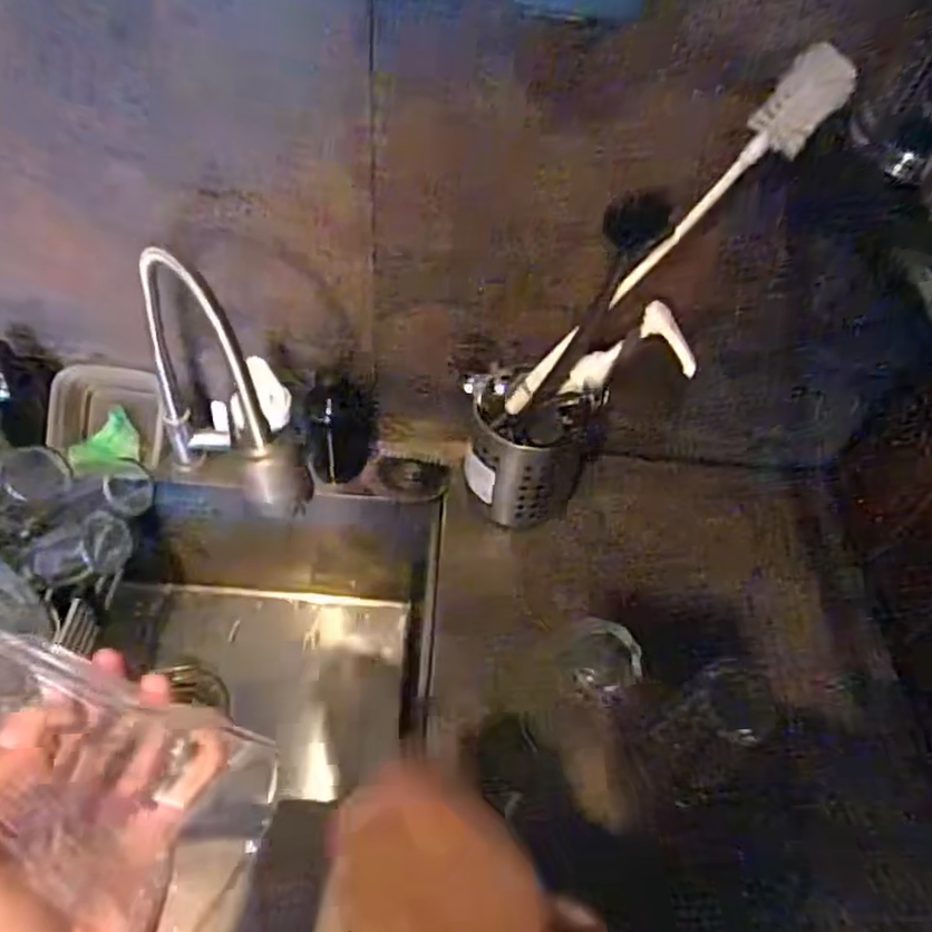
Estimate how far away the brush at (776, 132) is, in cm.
59.6
